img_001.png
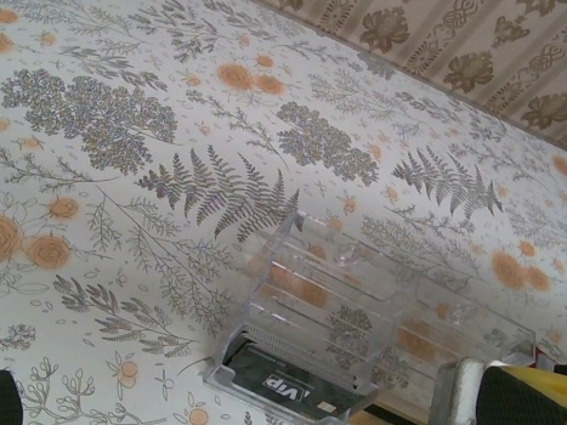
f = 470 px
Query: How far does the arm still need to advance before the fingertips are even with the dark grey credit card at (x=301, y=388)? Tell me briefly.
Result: Around 16.9 centimeters to go.
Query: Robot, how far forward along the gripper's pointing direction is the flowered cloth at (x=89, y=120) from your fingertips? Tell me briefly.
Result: Close to 34.6 centimeters.
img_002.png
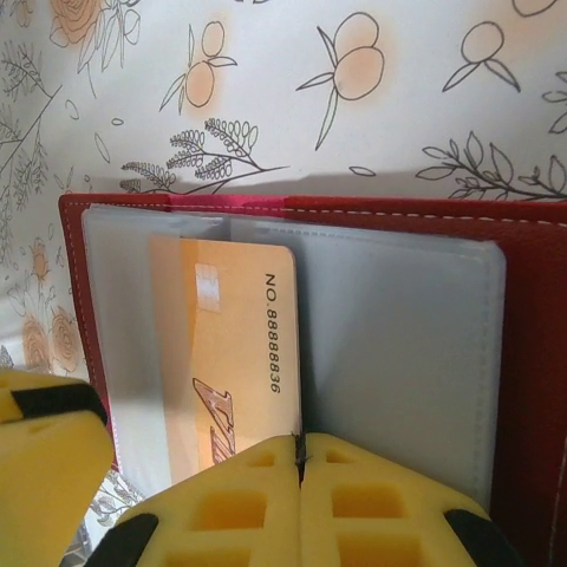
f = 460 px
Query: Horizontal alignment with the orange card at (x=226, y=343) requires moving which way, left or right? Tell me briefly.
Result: Easy: left.
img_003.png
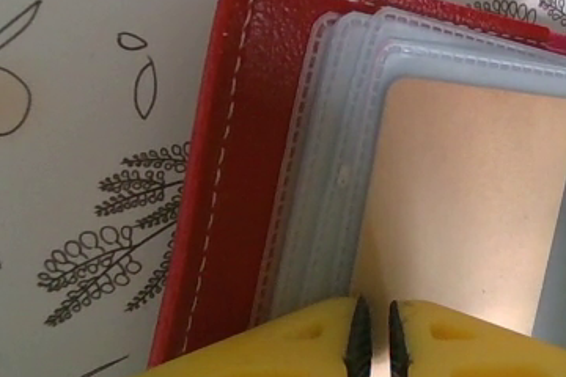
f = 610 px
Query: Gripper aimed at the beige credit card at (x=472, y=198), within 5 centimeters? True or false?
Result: True
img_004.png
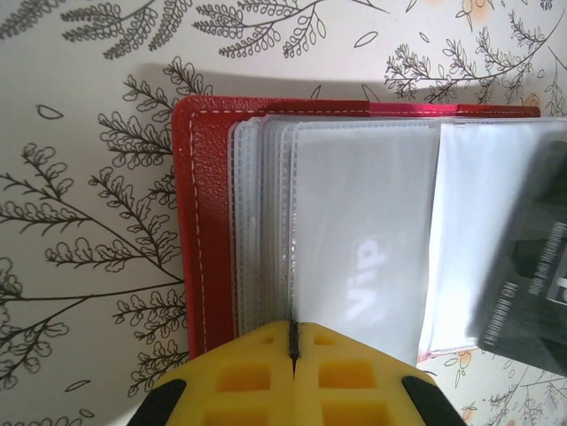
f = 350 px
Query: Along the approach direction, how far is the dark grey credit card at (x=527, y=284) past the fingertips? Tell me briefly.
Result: Around 3.7 centimeters to go.
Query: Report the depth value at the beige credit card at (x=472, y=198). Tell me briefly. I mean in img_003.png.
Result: 9.7 centimeters.
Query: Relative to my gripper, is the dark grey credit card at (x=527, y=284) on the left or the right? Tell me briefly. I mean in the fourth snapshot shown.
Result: From what I can see, right.
